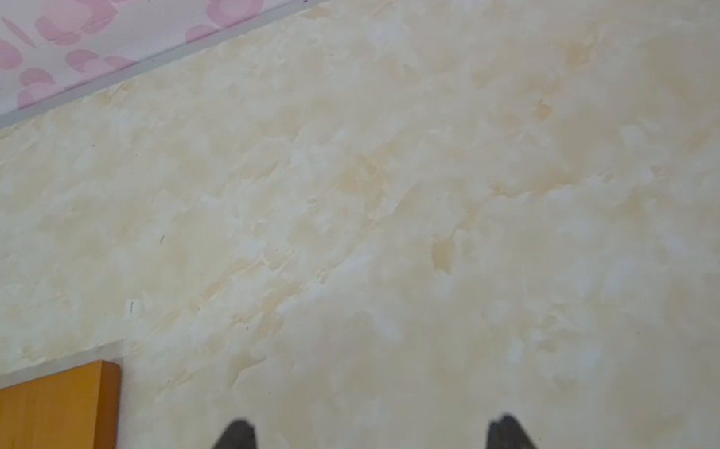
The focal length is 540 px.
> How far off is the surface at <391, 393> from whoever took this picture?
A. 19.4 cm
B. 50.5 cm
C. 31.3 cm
C. 31.3 cm
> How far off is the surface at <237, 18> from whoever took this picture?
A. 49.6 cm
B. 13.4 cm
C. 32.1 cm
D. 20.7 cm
A. 49.6 cm
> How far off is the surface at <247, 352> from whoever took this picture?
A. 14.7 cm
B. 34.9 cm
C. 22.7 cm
B. 34.9 cm
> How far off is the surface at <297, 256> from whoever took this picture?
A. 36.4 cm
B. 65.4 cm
A. 36.4 cm
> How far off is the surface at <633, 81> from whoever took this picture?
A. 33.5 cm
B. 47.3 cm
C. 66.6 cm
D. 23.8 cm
A. 33.5 cm
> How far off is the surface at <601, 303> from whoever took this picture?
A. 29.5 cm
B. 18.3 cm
A. 29.5 cm
